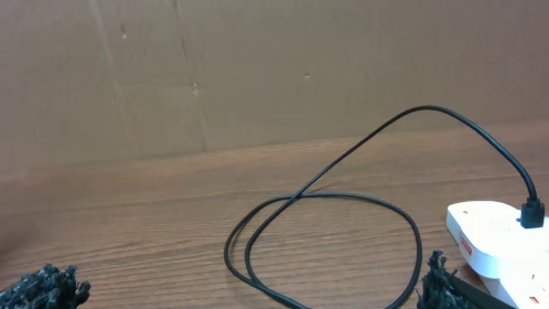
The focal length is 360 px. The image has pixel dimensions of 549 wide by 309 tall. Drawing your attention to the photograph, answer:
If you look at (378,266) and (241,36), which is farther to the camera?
(241,36)

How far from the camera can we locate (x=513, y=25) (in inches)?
21.53

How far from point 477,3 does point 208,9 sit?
15.68 inches

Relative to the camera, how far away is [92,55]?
1.951 ft

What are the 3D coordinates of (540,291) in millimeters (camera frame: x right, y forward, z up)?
(192, 270, -99)

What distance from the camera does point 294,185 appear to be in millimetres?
502

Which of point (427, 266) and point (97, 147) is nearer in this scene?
point (427, 266)

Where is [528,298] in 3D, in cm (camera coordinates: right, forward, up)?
(18.2, 26.7, -10.3)

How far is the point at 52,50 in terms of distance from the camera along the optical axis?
0.59 meters

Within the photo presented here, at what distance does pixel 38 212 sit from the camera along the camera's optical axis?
0.53 m

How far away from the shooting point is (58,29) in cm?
57.8

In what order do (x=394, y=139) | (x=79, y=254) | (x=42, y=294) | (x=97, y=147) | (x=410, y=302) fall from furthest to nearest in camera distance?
(x=97, y=147)
(x=394, y=139)
(x=79, y=254)
(x=410, y=302)
(x=42, y=294)

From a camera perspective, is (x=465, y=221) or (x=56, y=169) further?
(x=56, y=169)

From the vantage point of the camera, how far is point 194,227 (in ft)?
1.45

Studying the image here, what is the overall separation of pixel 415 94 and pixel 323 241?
13.06 inches

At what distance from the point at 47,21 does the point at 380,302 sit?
0.64 metres

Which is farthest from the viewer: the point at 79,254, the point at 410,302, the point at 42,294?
the point at 79,254

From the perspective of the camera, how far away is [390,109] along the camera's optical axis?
0.61 meters

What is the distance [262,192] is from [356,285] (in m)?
0.20

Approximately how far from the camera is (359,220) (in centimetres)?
41.4

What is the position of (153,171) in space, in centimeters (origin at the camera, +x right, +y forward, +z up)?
(-21.0, 60.8, -3.0)

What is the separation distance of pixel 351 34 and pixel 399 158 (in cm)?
20.3

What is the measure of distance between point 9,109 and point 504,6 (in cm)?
85.3
